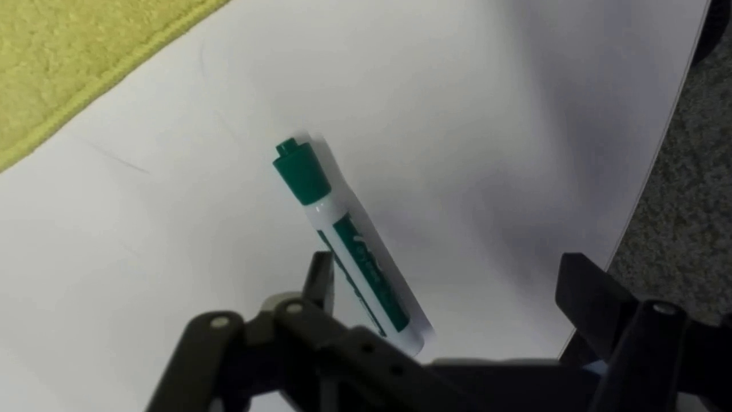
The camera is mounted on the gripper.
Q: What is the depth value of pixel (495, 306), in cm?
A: 21.9
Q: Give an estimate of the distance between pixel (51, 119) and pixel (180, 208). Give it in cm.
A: 6.3
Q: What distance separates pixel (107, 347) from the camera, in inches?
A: 8.7
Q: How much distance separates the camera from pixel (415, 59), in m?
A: 0.179
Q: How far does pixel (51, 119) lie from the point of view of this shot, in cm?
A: 18.0
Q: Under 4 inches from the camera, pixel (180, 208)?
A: no
